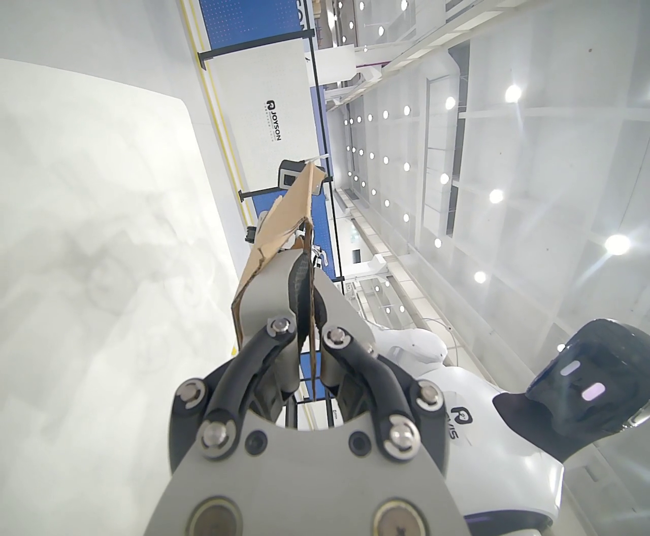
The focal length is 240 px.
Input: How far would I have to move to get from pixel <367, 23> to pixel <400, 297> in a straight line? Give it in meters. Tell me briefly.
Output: Around 6.07 meters, point to point.
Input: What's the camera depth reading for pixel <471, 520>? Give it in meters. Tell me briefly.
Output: I'd say 0.33 meters.
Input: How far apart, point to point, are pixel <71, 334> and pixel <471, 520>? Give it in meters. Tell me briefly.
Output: Around 0.59 meters, point to point.
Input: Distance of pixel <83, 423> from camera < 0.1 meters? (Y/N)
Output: N
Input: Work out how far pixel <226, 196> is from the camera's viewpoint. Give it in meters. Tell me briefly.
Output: I'd say 2.63 meters.
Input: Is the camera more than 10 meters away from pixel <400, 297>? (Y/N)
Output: N
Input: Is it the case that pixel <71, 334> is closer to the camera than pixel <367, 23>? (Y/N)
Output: Y
